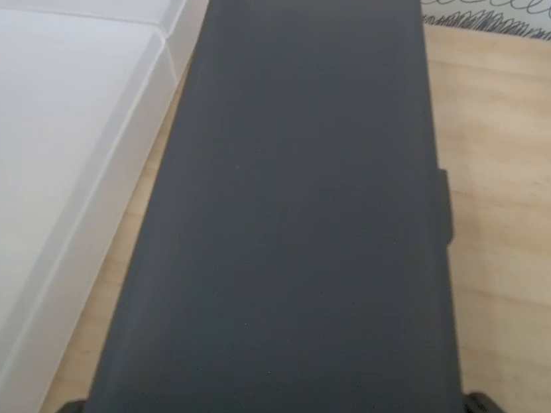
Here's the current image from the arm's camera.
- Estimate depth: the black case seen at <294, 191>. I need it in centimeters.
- The camera is 10.2 cm from the black case seen at <294, 191>.
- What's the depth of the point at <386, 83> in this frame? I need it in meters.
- It's 0.118 m away.
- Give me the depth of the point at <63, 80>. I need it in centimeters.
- 12.4 cm from the camera.
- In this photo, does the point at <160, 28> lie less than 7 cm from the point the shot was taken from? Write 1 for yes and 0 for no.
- 0
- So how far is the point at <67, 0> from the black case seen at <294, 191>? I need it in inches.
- approx 4.0 in
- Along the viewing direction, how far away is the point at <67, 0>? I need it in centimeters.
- Maybe 14.1 cm.
